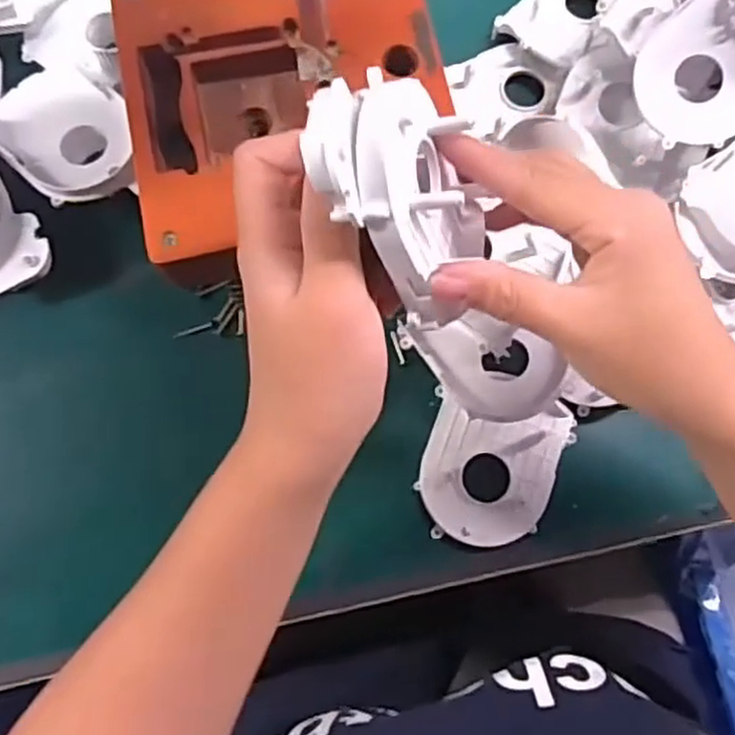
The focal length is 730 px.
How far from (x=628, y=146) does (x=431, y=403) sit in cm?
17.2

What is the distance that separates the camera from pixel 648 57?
1.098 feet

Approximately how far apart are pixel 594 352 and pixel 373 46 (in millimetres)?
194

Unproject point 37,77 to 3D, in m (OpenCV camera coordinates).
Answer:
(-0.179, -0.160, 0.405)

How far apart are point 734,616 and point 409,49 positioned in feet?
1.44

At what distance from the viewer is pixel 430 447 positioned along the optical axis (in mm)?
373

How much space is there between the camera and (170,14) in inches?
13.77

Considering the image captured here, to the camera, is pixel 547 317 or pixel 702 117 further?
pixel 702 117

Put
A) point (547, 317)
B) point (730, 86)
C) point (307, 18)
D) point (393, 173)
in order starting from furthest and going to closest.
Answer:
point (730, 86) → point (307, 18) → point (547, 317) → point (393, 173)

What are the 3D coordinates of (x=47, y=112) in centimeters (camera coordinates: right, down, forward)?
(-16.9, -13.7, 39.5)

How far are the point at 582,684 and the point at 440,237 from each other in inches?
7.44

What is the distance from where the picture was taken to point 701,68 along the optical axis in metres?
0.34

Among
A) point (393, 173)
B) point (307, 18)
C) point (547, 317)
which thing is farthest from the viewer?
point (307, 18)

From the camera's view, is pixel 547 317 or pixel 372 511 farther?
pixel 372 511

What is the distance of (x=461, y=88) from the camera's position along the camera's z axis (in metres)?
0.40

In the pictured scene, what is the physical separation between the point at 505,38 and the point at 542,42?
0.02m

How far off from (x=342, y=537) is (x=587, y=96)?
0.858ft

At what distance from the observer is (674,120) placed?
0.34 m

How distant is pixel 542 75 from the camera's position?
401 millimetres

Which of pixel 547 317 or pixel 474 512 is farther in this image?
pixel 474 512

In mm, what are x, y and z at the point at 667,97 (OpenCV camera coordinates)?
(149, -134, 340)

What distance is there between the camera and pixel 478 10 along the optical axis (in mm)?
476

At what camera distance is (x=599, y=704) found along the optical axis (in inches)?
11.43
